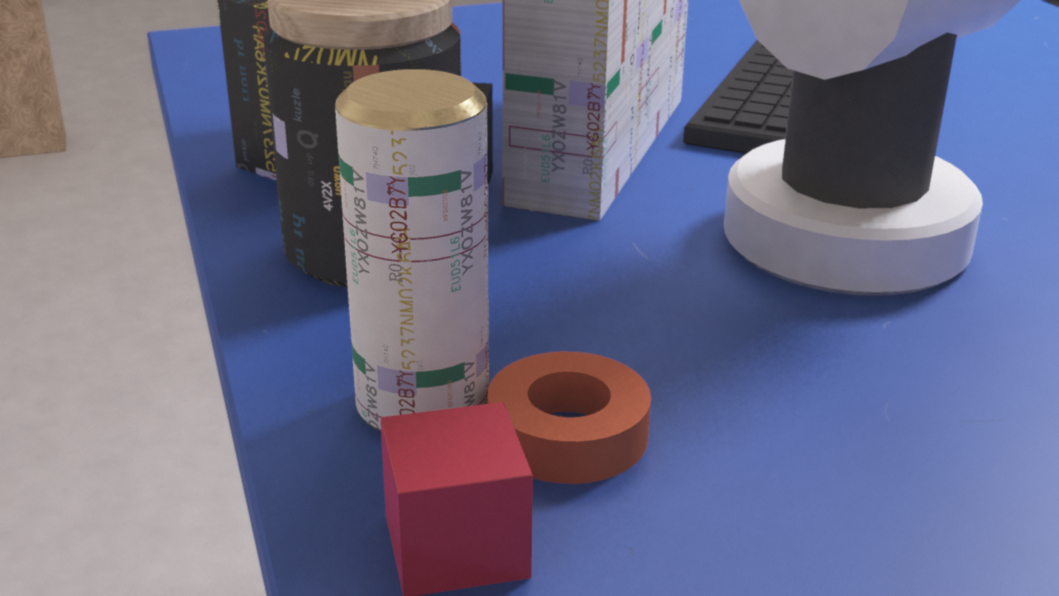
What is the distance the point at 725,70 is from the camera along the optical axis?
87.5 cm

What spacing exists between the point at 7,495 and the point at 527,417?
1.604 meters

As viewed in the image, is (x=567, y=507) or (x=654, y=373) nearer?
(x=567, y=507)

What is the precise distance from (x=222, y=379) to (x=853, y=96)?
30.9 centimetres

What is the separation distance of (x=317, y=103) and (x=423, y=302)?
139mm

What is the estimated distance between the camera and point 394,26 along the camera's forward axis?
528 millimetres

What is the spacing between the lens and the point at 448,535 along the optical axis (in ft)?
1.293

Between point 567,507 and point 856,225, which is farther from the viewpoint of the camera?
point 856,225

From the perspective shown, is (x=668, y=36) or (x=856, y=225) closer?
(x=856, y=225)

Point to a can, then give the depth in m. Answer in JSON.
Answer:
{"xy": [415, 240], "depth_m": 0.433}

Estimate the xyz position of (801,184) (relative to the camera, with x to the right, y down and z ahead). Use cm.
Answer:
(13.2, -5.5, 60.0)

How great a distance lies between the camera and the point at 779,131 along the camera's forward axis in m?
0.733

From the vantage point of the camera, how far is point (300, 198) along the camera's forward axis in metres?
0.568

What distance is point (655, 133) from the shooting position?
75.6 centimetres

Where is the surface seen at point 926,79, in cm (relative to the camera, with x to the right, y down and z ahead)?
(18.0, -9.9, 56.2)

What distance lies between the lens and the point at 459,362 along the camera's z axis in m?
0.464

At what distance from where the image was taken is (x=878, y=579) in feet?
1.352

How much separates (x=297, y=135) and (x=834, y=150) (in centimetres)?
24.8
